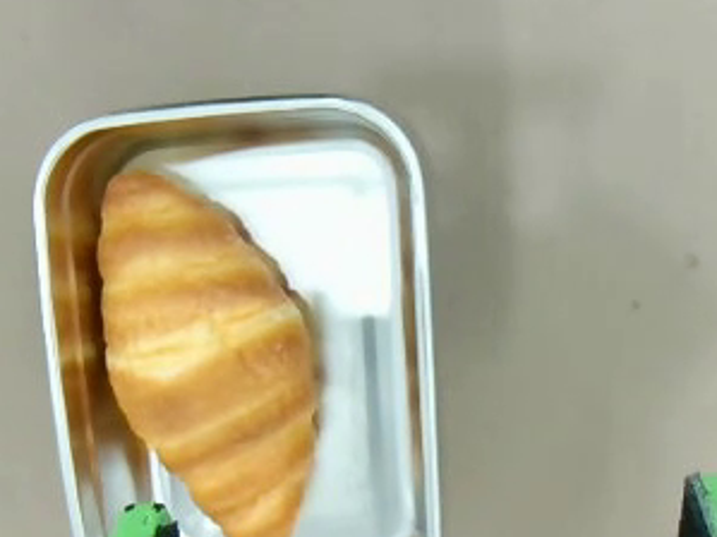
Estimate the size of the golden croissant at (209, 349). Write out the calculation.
Actual size ~ 12.2 cm
Opposite edges: (195, 193), (226, 535)
Apparent size = sqrt((226 - 195)**2 + (535 - 193)**2) = 343 px
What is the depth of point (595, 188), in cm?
30.8
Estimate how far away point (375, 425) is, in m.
0.326
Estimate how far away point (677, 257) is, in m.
0.310
